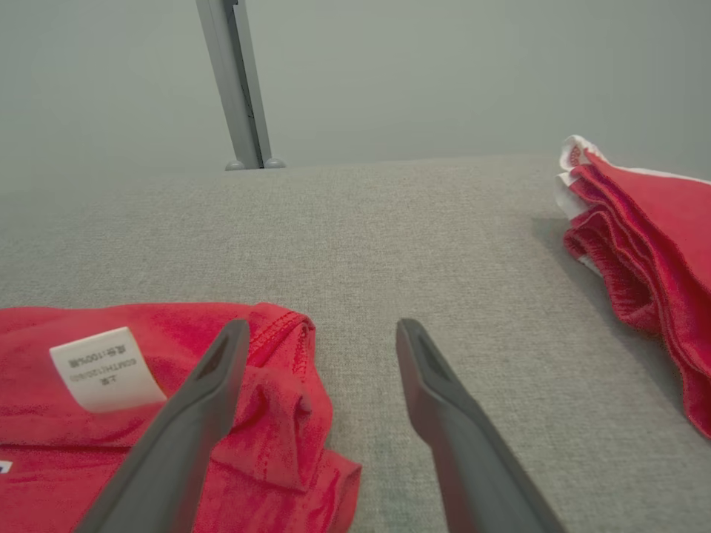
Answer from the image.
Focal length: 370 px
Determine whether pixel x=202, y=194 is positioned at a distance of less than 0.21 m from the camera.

No.

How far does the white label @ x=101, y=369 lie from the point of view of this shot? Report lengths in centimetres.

10.3 cm.

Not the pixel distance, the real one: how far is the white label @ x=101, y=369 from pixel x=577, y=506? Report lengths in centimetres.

16.4 cm.

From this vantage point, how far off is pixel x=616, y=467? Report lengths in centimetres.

13.5 cm.

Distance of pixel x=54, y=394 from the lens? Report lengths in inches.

4.7 in.

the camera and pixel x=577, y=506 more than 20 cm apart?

No.

